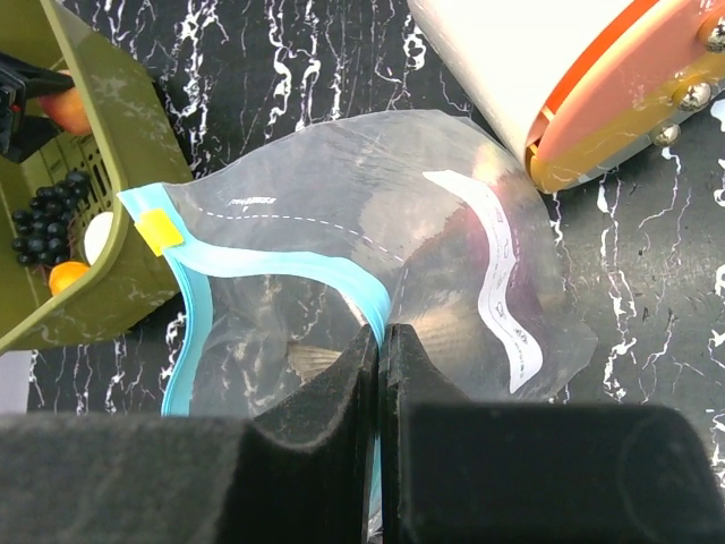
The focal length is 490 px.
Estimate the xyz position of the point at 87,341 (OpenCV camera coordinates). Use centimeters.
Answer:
(-32.0, 8.2, 60.4)

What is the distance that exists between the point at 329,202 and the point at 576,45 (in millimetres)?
160

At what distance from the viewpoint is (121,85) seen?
0.57 metres

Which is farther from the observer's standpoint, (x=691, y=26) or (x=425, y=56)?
(x=425, y=56)

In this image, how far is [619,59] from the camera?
9.22 inches

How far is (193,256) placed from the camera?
0.17 m

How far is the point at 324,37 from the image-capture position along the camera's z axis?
593 mm

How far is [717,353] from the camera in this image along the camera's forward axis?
1.289 feet

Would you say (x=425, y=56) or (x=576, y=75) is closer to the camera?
(x=576, y=75)

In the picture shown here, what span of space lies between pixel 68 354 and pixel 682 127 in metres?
0.79

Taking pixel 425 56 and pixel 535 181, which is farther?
pixel 425 56

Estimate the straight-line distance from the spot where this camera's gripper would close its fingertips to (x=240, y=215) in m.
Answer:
0.07

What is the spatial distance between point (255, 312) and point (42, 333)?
43.9cm

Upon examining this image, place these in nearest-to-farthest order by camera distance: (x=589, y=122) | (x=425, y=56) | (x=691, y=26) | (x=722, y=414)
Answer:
(x=691, y=26), (x=589, y=122), (x=722, y=414), (x=425, y=56)

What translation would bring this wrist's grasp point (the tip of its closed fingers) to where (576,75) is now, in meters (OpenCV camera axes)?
(0.107, -0.123, 0.102)

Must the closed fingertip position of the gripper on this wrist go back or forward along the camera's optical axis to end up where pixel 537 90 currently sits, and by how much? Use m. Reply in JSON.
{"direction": "forward", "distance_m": 0.121}

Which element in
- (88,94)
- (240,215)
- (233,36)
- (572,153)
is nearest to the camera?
(240,215)

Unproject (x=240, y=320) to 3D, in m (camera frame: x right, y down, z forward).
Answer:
(-0.046, 0.019, 0.193)

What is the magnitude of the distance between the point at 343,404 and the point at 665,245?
435 mm

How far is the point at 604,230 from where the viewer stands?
0.44 m

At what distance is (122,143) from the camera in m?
0.51

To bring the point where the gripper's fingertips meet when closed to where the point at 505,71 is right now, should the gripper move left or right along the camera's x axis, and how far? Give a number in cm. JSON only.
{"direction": "right", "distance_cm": 8.1}

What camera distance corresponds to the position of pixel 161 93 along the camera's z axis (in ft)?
2.26

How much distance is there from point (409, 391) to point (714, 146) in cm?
46.3

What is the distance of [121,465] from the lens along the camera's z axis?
33 mm

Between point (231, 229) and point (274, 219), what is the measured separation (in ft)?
0.05

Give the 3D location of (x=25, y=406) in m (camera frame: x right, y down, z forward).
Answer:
(-0.469, 0.188, 0.726)
